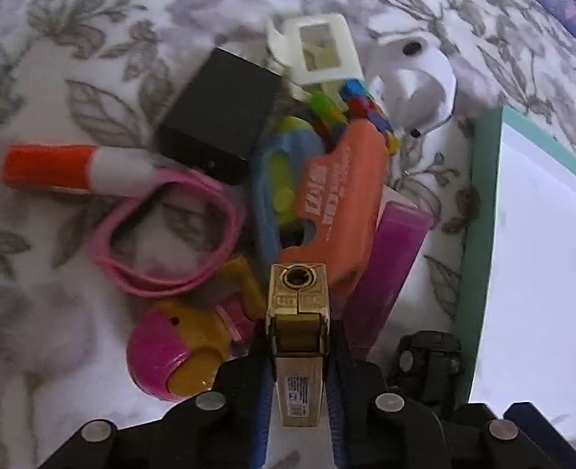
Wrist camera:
<question>Judging from the image, how far is pixel (243, 156) from pixel (271, 250)? (Unit: centimeters) Return JSON.</question>
<answer>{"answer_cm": 4}</answer>
<question>Please tell me the depth of pixel (225, 157) as seen from the camera. (Unit: centimeters) Return JSON.</question>
<answer>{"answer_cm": 15}</answer>
<question>How far from the camera would you say pixel (127, 268) is? (Unit: centimeters) Return JSON.</question>
<answer>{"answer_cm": 14}</answer>
<question>What's the 3D distance pixel (539, 91) to pixel (127, 268)? (Unit: centimeters) Return JSON.</question>
<answer>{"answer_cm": 35}</answer>
<question>For pixel (539, 91) and pixel (271, 250), how much farther from the camera is the first? (Unit: centimeters) Return JSON.</question>
<answer>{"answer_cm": 12}</answer>
<question>How far does the camera sit from pixel (289, 38)? (Unit: centimeters) Return JSON.</question>
<answer>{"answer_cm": 17}</answer>
<question>Using depth, how far is pixel (225, 157) from pixel (220, 14)? (Unit: centimeters) Return JSON.</question>
<answer>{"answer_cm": 11}</answer>
<question>farther from camera: pixel (243, 156) or pixel (220, 14)? Return JSON.</question>
<answer>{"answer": "pixel (220, 14)"}</answer>
